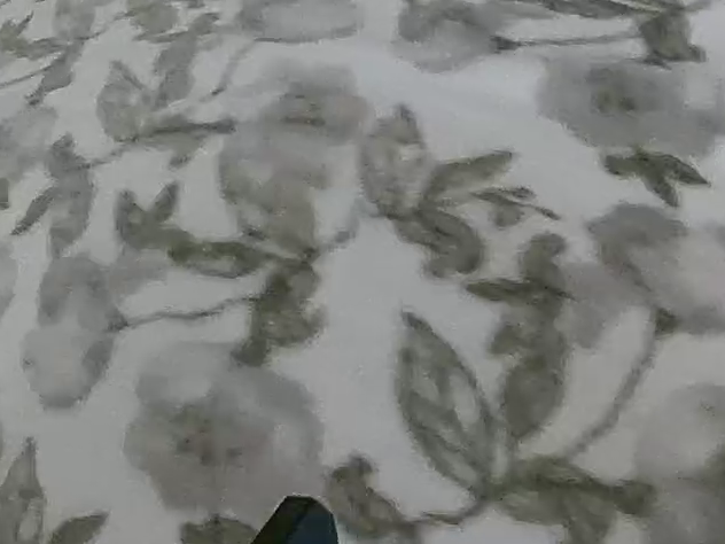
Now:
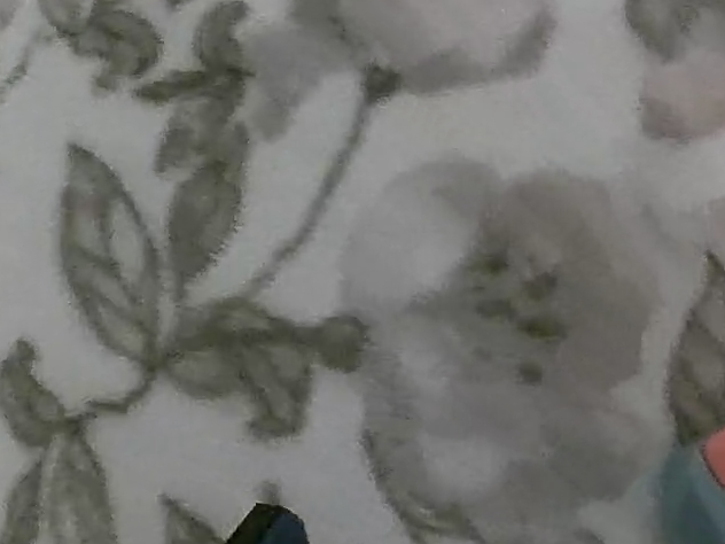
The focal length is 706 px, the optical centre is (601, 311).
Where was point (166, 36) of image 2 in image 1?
[491, 246]
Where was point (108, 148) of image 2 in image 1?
[442, 324]
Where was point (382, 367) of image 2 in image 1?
[661, 517]
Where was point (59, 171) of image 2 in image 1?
[393, 331]
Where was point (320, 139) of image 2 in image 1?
[621, 355]
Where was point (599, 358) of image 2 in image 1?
out of view
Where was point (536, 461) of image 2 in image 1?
out of view
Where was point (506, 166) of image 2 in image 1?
out of view
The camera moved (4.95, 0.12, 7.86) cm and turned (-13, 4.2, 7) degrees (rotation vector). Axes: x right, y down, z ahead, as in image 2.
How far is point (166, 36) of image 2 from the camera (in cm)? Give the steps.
Same point in image 1: (491, 246)
Lens distortion: too large to triangulate
Estimated depth ≈ 14.3 cm
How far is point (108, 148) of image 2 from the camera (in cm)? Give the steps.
Same point in image 1: (442, 324)
Lens distortion: too large to triangulate
Estimated depth ≈ 13.5 cm
